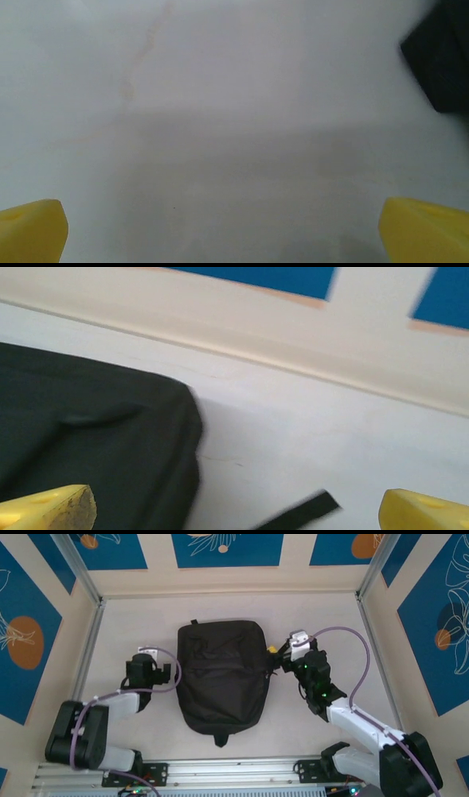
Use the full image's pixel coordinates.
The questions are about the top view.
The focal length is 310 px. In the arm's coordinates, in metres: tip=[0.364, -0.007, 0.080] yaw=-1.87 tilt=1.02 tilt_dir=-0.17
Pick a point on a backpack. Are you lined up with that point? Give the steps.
Backpack: pixel (447, 51)
Going straight down, the gripper lands at: (247, 236)
Error right in the picture ~ 0.099 m
Error up in the picture ~ 0.073 m
Picture right, in the arm's axes = (cos(yaw), sin(yaw)) = (cos(-1.87), sin(-1.87)) = (-0.295, -0.956)
Picture up, in the arm's axes = (-sin(yaw), cos(yaw)) = (0.956, -0.295)
Move = error right * picture right + error up * picture up = 0.099 * (-0.295, -0.956) + 0.073 * (0.956, -0.295) = (0.041, -0.116) m
New position = tip + move = (0.364, -0.007) + (0.041, -0.116) = (0.405, -0.123) m
Length of the move = sqrt(0.041**2 + (-0.116)**2) = 0.123 m
Lined up (within 0.02 m)? 0.123 >= 0.02, so no
